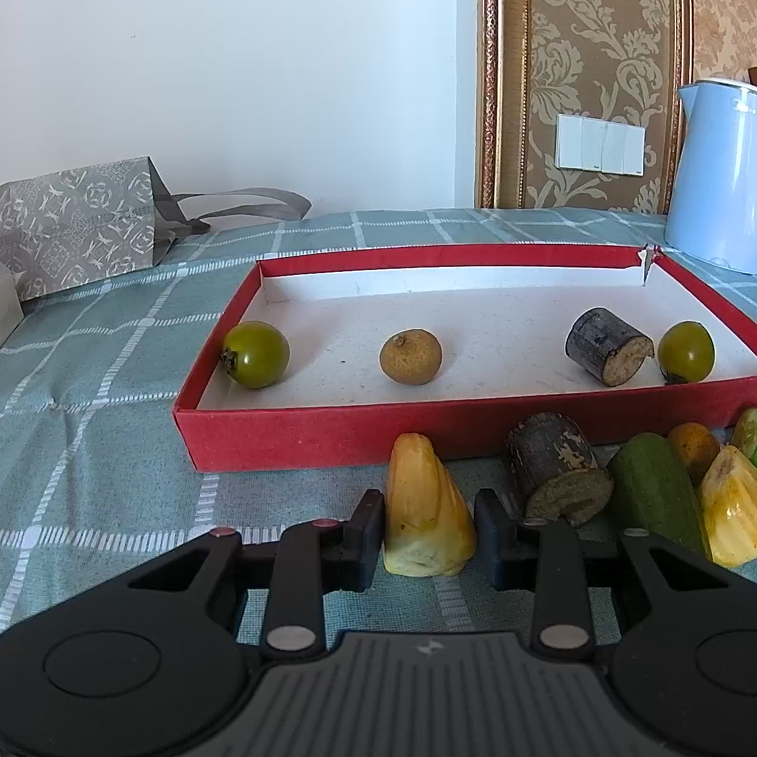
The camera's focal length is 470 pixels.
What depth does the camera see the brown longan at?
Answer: roughly 0.221m
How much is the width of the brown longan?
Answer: roughly 0.031m
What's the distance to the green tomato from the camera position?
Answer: roughly 0.220m
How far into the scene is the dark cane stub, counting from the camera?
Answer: roughly 0.223m
